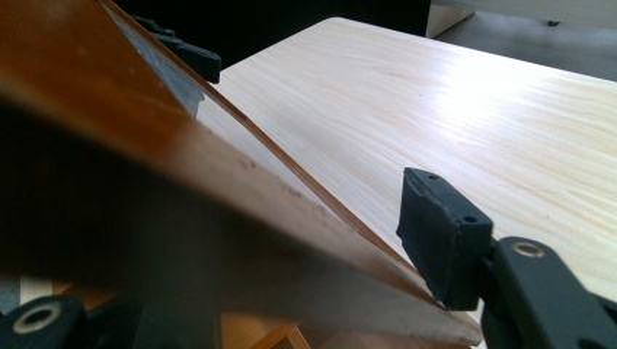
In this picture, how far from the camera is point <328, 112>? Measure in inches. 16.0 inches.
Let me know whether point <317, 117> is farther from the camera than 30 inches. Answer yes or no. No.
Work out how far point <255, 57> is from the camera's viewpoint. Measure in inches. 22.9 inches.
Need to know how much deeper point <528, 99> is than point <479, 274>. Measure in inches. 10.7 inches.
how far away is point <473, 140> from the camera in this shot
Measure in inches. 12.6 inches.
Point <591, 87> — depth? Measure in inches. 13.4 inches.
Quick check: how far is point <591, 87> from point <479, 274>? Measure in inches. 15.5 inches.
